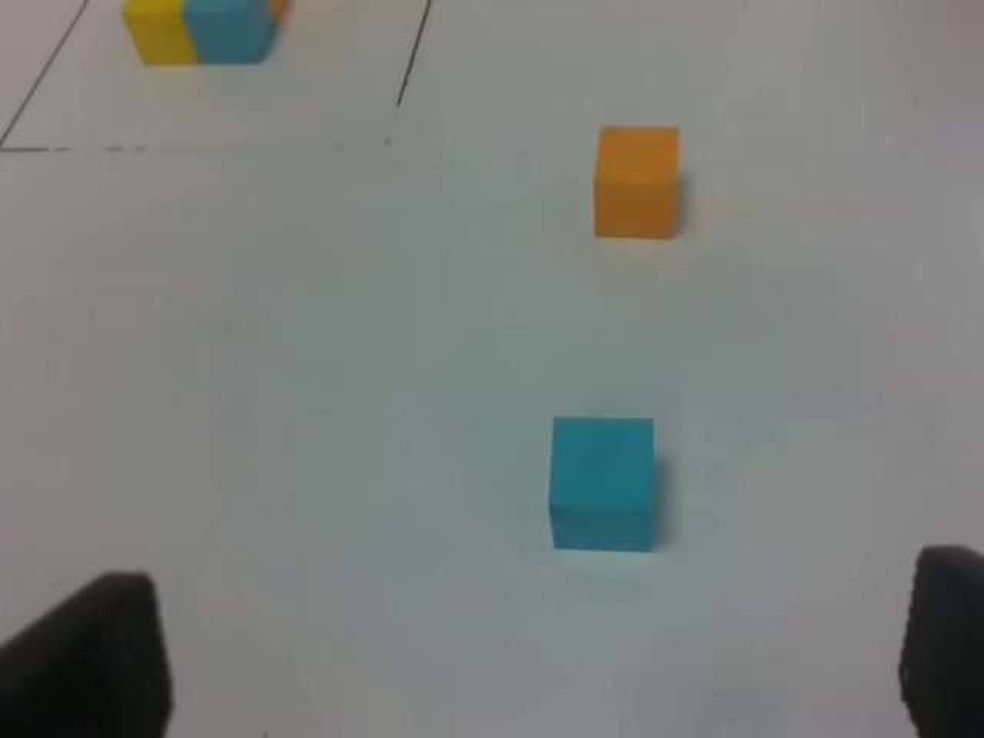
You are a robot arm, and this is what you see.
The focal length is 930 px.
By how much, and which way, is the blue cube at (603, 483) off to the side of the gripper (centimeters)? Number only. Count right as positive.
+4.5

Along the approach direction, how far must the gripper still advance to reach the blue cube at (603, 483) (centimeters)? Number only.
21.3

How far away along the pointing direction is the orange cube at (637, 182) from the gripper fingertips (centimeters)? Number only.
35.7

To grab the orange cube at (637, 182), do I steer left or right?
right

